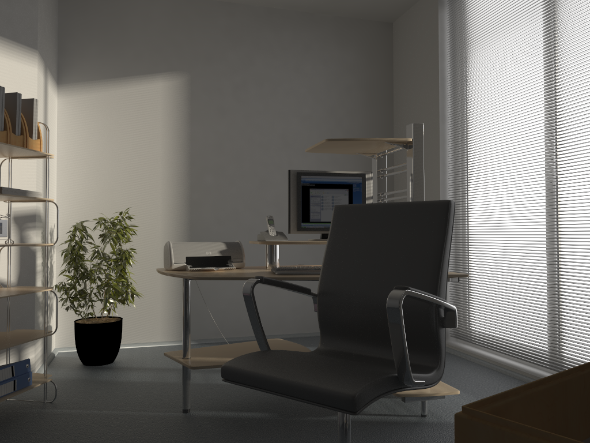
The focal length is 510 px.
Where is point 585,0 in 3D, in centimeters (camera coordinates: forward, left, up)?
(304, -173, 131)

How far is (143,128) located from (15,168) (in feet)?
4.33

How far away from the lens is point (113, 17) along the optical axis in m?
4.26

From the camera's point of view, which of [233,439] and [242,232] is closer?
[233,439]

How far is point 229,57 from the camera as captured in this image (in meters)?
4.53

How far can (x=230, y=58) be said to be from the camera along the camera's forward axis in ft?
14.9

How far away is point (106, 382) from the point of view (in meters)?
3.23

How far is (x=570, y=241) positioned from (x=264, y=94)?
9.16 feet

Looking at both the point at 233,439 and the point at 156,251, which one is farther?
the point at 156,251

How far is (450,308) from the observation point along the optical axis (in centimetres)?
160

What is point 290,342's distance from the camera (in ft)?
10.1

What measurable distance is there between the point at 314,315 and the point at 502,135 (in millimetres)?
2235

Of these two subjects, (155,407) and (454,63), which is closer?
(155,407)

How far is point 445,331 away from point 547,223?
199 centimetres

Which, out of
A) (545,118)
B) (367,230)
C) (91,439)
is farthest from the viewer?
(545,118)

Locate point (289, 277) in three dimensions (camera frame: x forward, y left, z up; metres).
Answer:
(2.37, 0.03, -0.26)

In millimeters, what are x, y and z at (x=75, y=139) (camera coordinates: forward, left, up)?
(4149, 1785, 667)

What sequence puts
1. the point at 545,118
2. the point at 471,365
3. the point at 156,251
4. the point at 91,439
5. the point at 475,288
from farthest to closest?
the point at 156,251, the point at 475,288, the point at 471,365, the point at 545,118, the point at 91,439

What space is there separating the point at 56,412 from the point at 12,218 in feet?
3.96

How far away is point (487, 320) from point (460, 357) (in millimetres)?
376

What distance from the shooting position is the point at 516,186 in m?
3.59

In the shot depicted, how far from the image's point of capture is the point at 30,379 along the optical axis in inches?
106

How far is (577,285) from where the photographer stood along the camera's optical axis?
3.09 m
